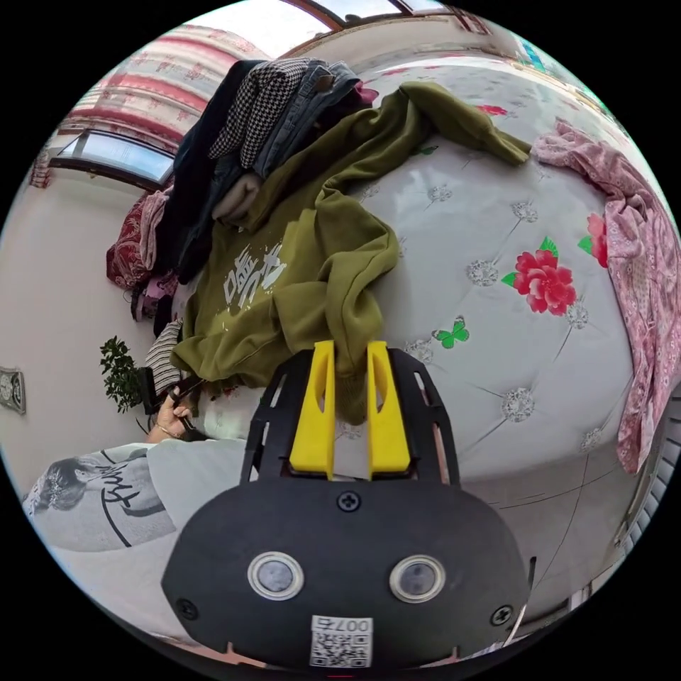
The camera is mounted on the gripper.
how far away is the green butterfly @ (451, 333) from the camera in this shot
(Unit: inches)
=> 6.8 inches
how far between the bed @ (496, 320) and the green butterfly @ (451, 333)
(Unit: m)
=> 0.047 metres
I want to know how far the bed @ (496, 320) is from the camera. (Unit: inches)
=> 6.0 inches
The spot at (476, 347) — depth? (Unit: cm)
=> 15.9 centimetres
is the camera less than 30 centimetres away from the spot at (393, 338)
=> Yes
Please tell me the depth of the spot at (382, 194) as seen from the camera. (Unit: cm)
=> 23.4 centimetres
